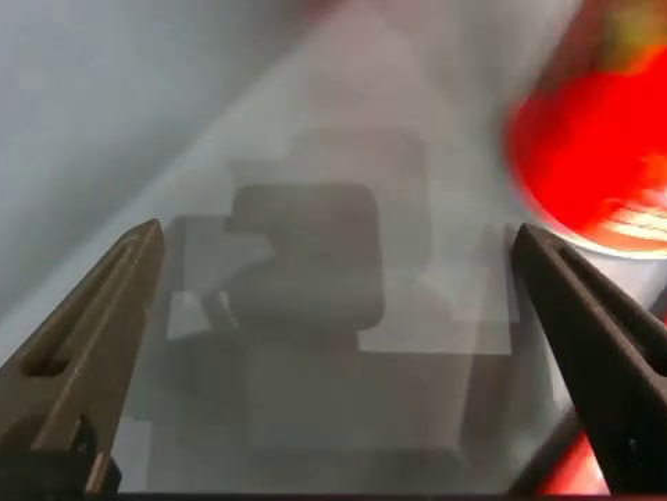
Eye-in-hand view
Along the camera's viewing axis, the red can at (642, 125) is ten centimetres out.
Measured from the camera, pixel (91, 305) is nine centimetres away.
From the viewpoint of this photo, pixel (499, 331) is thirteen centimetres away.
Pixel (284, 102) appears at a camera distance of sixteen centimetres.
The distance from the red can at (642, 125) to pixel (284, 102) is ten centimetres.
